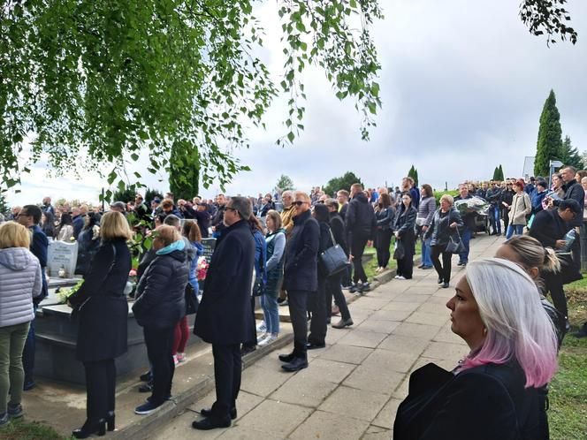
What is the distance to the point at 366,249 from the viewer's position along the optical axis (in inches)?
570

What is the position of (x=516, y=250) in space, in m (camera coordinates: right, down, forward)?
(1.62, 0.22, 3.23)

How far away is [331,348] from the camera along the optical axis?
5902 mm

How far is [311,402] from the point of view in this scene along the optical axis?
173 inches

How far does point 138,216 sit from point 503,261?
3.65 meters

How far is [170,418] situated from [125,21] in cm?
368

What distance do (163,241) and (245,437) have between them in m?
1.93

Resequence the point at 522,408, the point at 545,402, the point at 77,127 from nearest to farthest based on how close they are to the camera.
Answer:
1. the point at 522,408
2. the point at 545,402
3. the point at 77,127

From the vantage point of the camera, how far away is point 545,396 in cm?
207

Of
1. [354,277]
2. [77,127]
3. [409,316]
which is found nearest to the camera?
[77,127]

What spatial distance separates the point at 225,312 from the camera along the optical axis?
3.94 meters

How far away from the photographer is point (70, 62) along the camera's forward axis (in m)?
4.45

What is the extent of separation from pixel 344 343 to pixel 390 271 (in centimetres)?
450

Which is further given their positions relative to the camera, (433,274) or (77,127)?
(433,274)

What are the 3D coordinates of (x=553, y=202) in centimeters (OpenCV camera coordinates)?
(419, -28, 715)

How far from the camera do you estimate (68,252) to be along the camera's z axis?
8695 mm

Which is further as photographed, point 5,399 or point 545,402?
point 5,399

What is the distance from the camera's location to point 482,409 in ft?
4.44

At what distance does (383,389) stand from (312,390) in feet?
2.43

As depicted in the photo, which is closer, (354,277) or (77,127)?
(77,127)

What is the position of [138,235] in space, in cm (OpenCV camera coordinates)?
(-157, 16, 449)

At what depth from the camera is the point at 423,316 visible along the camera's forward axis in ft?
23.6

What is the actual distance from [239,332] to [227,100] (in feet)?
9.77
